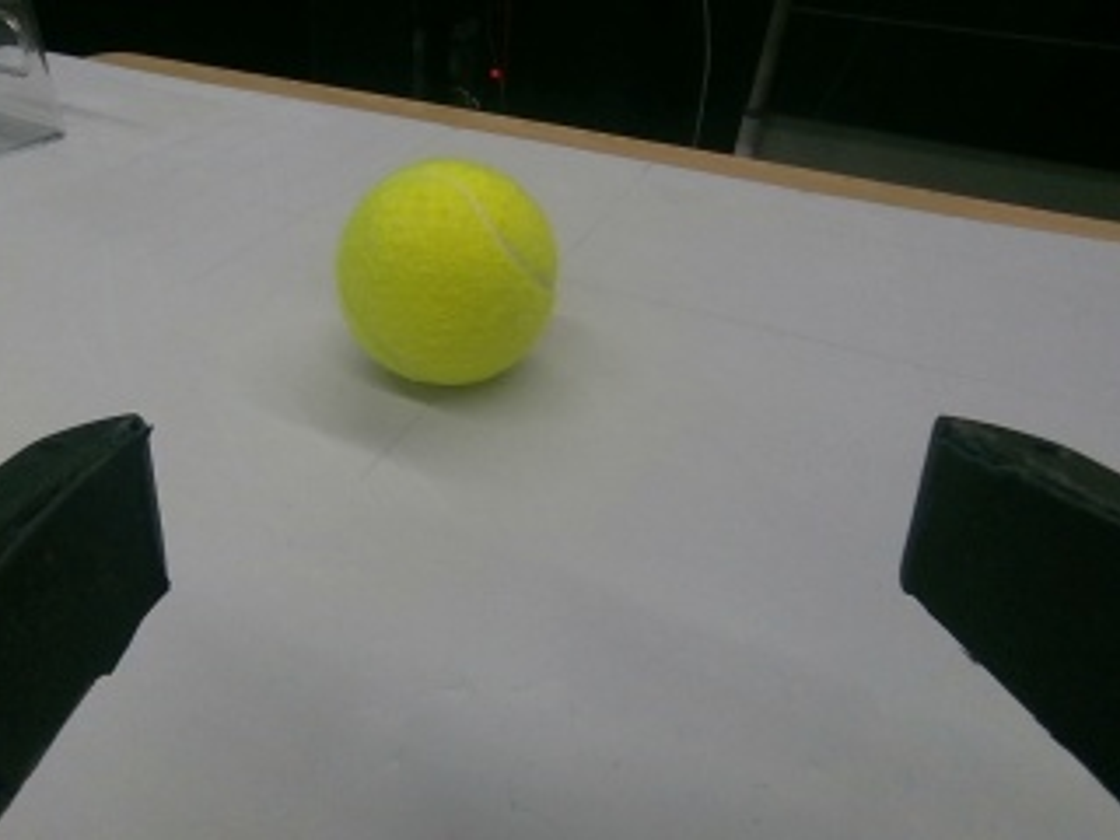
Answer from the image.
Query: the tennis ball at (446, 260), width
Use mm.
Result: I'd estimate 61 millimeters.
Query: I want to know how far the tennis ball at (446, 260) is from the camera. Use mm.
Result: About 199 millimeters.
